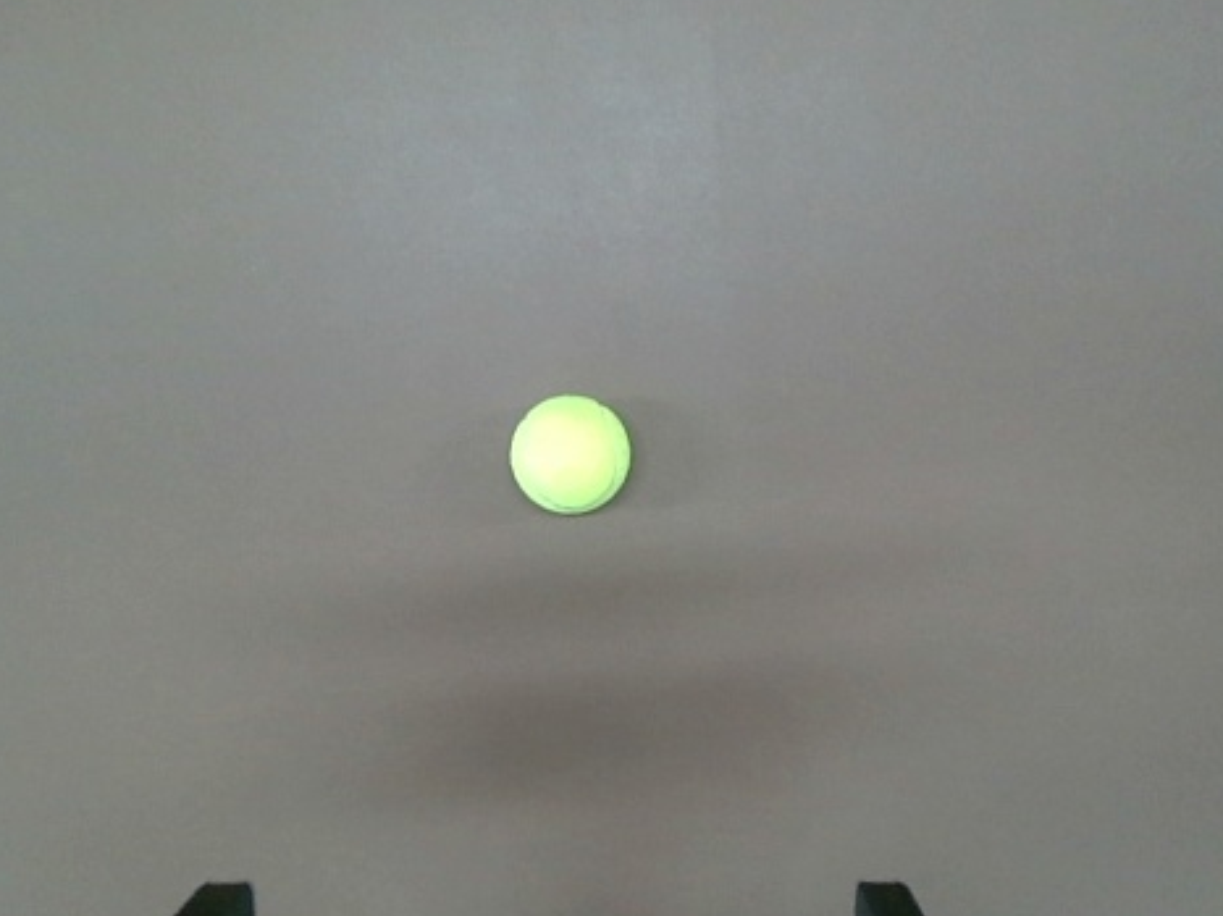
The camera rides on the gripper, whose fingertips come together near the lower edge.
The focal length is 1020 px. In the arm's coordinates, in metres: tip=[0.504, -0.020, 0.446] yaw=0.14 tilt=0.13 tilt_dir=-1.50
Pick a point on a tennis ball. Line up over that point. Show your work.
Tennis ball: pixel (568, 455)
Where the gripper would land: (609, 470)
Error right in the image ~ -0.022 m
Error up in the image ~ 0.010 m
Image right, in the arm's axes = (cos(yaw), sin(yaw)) = (cos(0.14), sin(0.14)) = (0.990, 0.140)
Image up, in the arm's axes = (-sin(yaw), cos(yaw)) = (-0.140, 0.990)
Move = error right * image right + error up * image up = -0.022 * (0.990, 0.140) + 0.010 * (-0.140, 0.990) = (-0.023, 0.007) m
New position = tip + move = (0.504, -0.020) + (-0.023, 0.007) = (0.481, -0.013) m
Distance to move = sqrt((-0.023)**2 + 0.007**2) = 0.024 m
Lined up before moving (within 0.02 m)? 0.024 >= 0.02, so no
